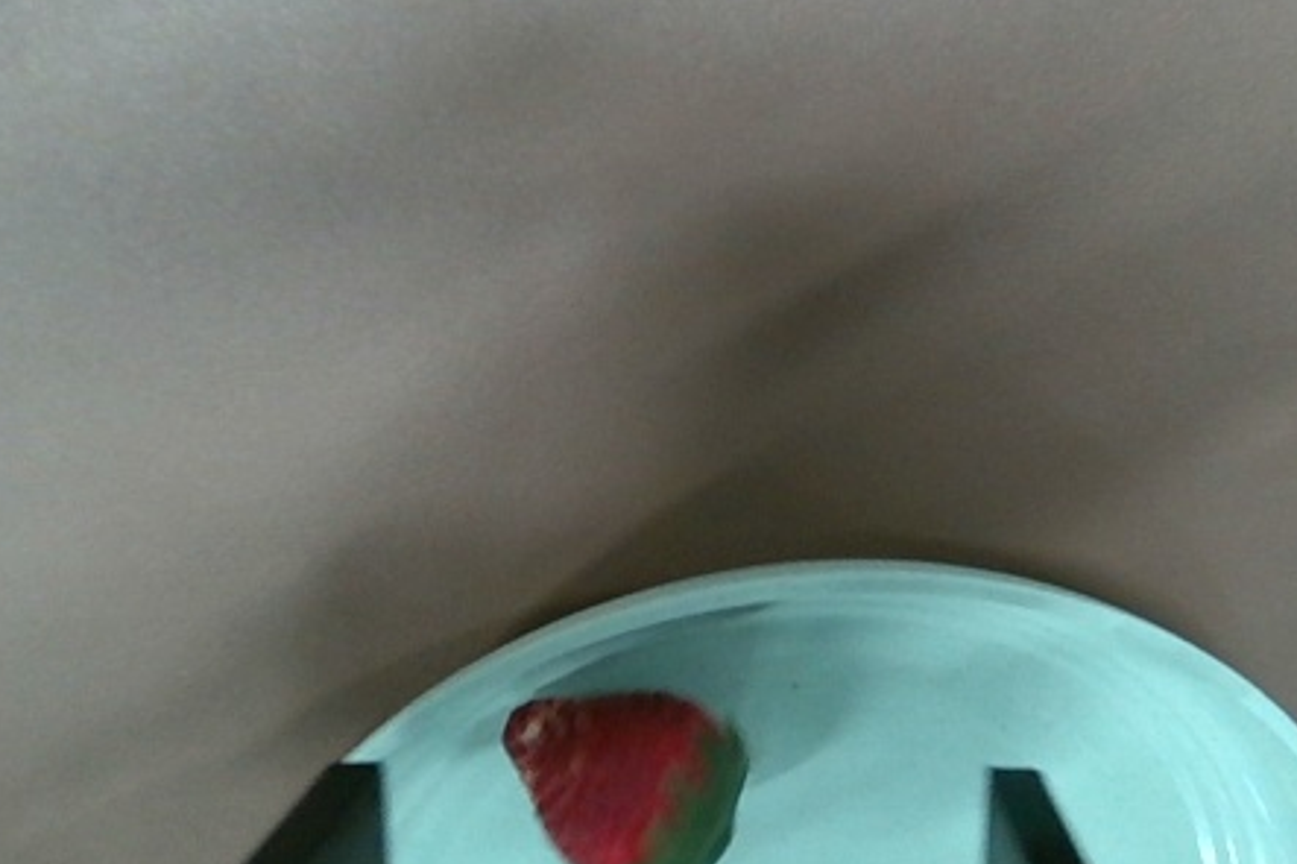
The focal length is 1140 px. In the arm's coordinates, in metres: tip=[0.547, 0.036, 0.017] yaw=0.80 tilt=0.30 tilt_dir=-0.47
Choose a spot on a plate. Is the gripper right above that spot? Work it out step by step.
Plate: at (876, 680)
Where the gripper would land: (685, 770)
Error right in the picture ≈ 0.031 m
Error up in the picture ≈ 0.005 m
Picture right, in the arm's axes = (cos(yaw), sin(yaw)) = (cos(0.80), sin(0.80)) = (0.697, 0.717)
Picture up, in the arm's axes = (-sin(yaw), cos(yaw)) = (-0.717, 0.697)
Move = error right · picture right + error up · picture up = 0.031 · (0.697, 0.717) + 0.005 · (-0.717, 0.697) = (0.018, 0.026) m
Target = tip + move = (0.547, 0.036) + (0.018, 0.026) = (0.565, 0.062) m
Distance to move = √(0.018² + 0.026²) = 0.032 m
Lined up (within 0.02 m)? 0.032 ≥ 0.02, so no
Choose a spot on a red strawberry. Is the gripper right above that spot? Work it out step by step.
Red strawberry: at (628, 771)
Where the gripper would land: (685, 770)
Error right in the picture ≈ -0.008 m
Error up in the picture ≈ 0.002 m
Picture right, in the arm's axes = (cos(yaw), sin(yaw)) = (cos(0.80), sin(0.80)) = (0.697, 0.717)
Picture up, in the arm's axes = (-sin(yaw), cos(yaw)) = (-0.717, 0.697)
Move = error right · picture right + error up · picture up = -0.008 · (0.697, 0.717) + 0.002 · (-0.717, 0.697) = (-0.007, -0.004) m
Target = tip + move = (0.547, 0.036) + (-0.007, -0.004) = (0.540, 0.032) m
Distance to move = √((-0.007)² + (-0.004)²) = 0.008 m
Lined up (within 0.02 m)? 0.008 < 0.02, so yes
